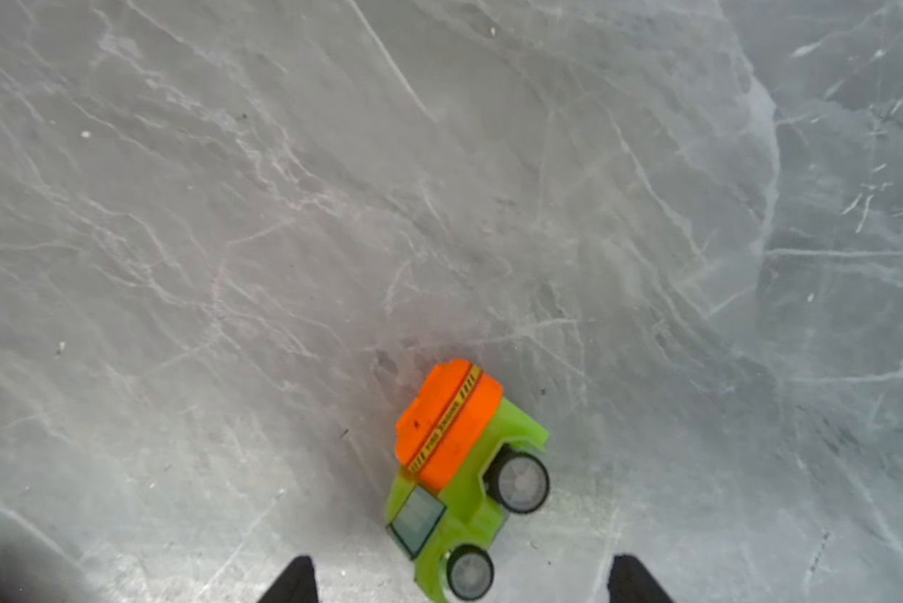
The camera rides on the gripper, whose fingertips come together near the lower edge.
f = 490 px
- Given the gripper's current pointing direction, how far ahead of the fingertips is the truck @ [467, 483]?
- Approximately 0.025 m.
